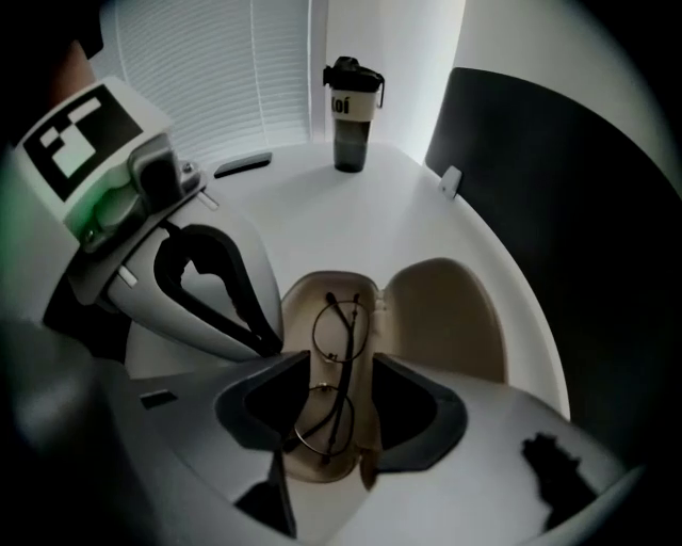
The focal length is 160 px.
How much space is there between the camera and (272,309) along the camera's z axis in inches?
3.80

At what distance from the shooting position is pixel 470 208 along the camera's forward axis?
10.91 inches

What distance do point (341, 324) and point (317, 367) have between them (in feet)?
0.143

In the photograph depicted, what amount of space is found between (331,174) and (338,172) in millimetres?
17

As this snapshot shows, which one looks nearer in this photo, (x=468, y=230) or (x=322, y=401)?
(x=322, y=401)

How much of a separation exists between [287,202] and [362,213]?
0.128 meters

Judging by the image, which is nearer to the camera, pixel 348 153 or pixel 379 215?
pixel 379 215

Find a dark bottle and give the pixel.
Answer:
[351,100]

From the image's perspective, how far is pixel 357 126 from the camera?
0.229 meters

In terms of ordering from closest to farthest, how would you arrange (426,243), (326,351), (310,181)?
(326,351), (426,243), (310,181)

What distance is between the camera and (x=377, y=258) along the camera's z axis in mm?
198

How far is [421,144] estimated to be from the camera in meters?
0.503

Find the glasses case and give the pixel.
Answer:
(441, 310)

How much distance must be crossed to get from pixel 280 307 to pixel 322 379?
0.072 metres

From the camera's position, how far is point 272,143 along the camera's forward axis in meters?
0.430

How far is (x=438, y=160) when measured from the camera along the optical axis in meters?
0.288

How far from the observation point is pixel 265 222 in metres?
0.225

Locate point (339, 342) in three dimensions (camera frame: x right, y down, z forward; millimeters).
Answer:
(-3, 64, 137)

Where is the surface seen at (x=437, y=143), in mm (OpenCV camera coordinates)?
(212, -285, 272)
